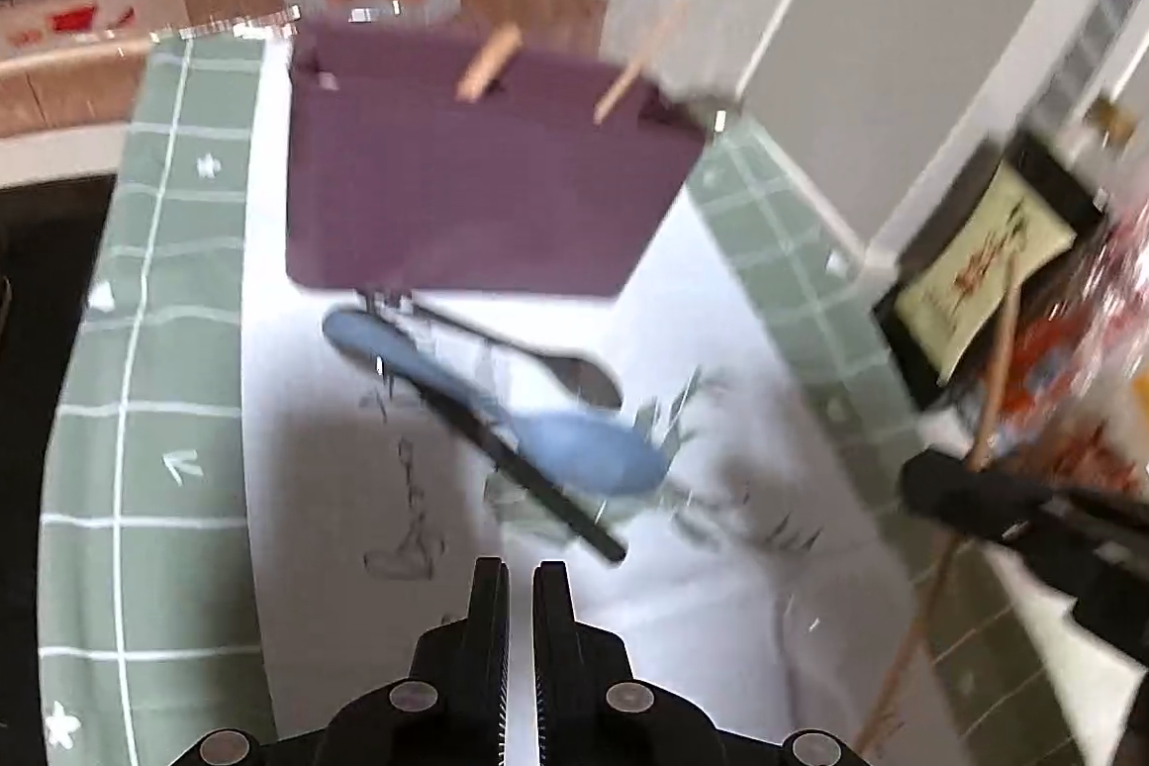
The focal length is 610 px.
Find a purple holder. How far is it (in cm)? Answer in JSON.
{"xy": [412, 190], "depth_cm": 23.9}
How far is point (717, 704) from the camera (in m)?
0.210
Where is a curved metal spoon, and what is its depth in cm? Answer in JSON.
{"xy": [576, 373], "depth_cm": 29.0}
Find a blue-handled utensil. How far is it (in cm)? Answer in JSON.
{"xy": [593, 453], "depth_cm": 25.4}
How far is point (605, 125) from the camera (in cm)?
23.1
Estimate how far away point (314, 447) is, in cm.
22.7
